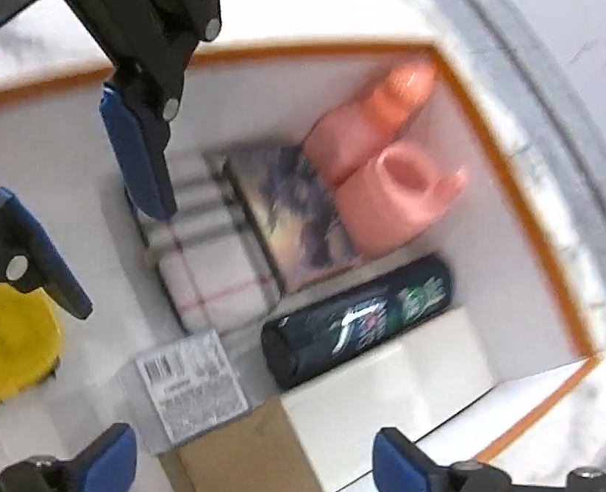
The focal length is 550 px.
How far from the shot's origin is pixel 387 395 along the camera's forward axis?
1.038 feet

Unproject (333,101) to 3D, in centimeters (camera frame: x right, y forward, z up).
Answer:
(2.0, 34.5, 9.3)

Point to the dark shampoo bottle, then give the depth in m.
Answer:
(358, 319), 0.320 m

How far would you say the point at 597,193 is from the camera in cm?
139.6

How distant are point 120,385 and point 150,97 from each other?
181 millimetres

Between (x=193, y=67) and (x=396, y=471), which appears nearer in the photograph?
(x=396, y=471)

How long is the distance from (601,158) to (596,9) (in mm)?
457

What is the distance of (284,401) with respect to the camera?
0.285 metres

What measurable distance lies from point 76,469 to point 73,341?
7.61 inches

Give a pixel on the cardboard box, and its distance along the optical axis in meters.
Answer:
(244, 485), 0.240 meters

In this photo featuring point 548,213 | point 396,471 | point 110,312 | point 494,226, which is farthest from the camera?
point 548,213

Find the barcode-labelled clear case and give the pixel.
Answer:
(193, 385)

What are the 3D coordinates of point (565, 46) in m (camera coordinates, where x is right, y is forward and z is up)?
(0.827, 1.508, 0.639)

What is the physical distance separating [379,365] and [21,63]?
302 mm

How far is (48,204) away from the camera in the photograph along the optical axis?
287mm

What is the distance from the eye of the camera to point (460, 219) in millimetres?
345

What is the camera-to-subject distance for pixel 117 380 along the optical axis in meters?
0.273

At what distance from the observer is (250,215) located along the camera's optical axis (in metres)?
0.329

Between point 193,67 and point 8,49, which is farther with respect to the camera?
point 8,49

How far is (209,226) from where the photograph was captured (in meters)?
0.318

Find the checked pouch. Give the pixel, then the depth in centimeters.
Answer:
[200, 268], 30.6 centimeters
